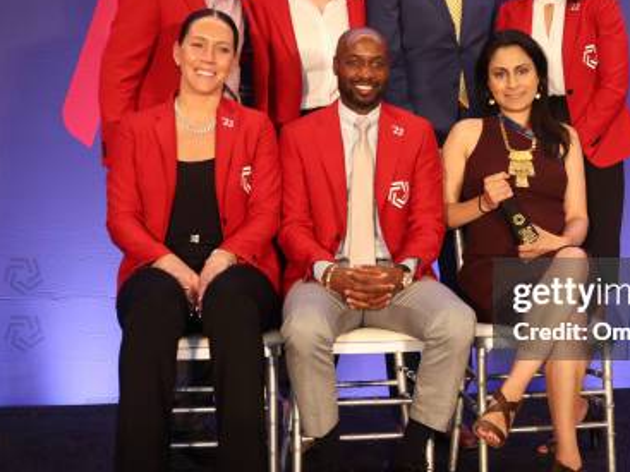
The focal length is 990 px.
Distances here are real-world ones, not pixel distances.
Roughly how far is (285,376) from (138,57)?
3.86 ft

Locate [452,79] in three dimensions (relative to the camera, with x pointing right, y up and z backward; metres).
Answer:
(0.48, 0.54, -3.39)

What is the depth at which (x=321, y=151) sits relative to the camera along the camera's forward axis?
2.96 m

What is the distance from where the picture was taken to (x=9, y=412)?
435 cm

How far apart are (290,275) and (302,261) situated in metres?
0.09

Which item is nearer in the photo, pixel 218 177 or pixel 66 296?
pixel 218 177

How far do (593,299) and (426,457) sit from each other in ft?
2.36

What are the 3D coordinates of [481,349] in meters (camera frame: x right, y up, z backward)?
(0.48, -0.33, -2.84)

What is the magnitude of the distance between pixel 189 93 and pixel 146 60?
487 millimetres

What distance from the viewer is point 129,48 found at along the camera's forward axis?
3277 millimetres

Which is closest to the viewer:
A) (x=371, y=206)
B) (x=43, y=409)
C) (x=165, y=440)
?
(x=165, y=440)

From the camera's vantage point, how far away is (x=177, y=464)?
3400mm

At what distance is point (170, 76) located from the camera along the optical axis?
3.36 meters

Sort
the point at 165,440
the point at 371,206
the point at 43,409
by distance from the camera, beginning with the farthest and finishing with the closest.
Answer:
the point at 43,409 → the point at 371,206 → the point at 165,440

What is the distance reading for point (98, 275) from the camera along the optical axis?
4.45 m

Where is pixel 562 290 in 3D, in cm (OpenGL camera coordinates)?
(70, -16, -277)

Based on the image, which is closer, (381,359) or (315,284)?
(315,284)

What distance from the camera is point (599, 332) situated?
9.45 ft

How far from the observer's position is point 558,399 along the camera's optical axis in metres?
2.73

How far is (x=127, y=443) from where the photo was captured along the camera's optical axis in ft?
8.13

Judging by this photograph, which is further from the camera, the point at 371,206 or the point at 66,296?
the point at 66,296

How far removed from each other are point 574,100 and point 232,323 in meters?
1.46

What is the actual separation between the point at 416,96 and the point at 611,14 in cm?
72
